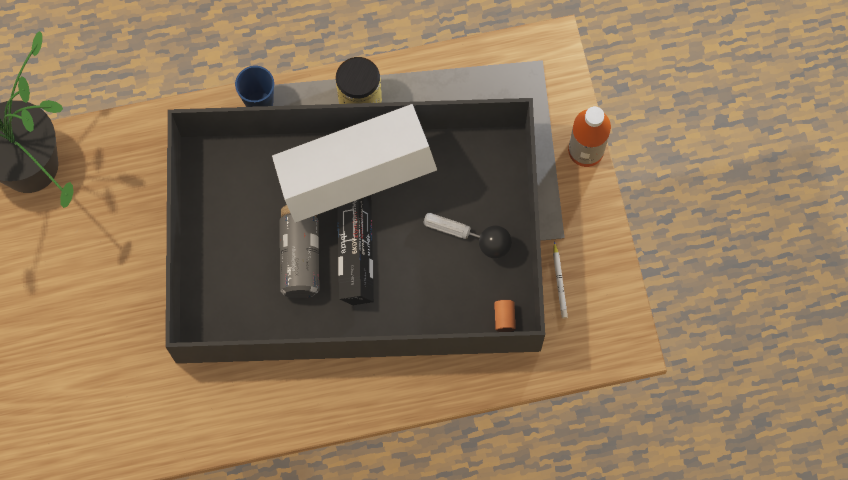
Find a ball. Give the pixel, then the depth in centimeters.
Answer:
(495, 241), 288.7 centimeters

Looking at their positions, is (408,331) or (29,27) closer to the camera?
(408,331)

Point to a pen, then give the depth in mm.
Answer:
[560,283], 2930 mm

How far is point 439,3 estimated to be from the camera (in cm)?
410.0

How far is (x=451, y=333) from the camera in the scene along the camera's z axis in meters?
2.912

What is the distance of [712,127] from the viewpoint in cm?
401.1

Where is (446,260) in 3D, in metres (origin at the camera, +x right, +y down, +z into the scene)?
(0.038, 0.034, 2.947)

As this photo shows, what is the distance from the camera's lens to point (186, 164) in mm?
2997

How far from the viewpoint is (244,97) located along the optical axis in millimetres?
3000

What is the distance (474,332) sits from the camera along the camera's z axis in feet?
9.554

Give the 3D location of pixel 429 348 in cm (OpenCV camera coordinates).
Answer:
(0.9, 17.5, 285.7)

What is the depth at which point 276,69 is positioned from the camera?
405.5cm

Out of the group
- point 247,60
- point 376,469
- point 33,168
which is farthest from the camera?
point 247,60

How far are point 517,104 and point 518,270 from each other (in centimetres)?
27.6

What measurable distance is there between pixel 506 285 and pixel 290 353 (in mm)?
377

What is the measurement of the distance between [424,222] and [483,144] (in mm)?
176

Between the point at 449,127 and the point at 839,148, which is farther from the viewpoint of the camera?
the point at 839,148

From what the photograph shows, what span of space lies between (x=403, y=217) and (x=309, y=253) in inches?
7.16

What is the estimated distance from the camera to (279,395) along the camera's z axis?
9.479ft
